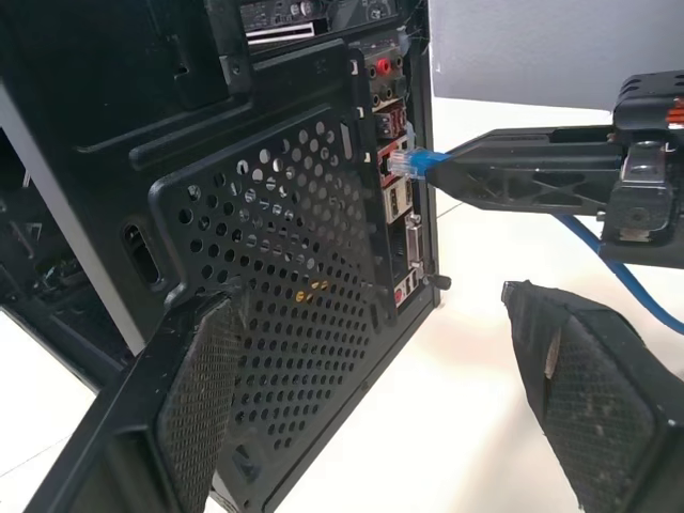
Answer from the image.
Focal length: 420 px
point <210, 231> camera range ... 137 millimeters
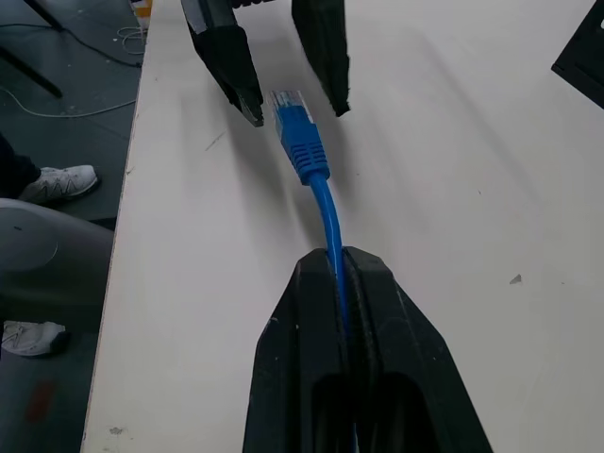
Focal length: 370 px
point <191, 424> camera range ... 128 millimeters
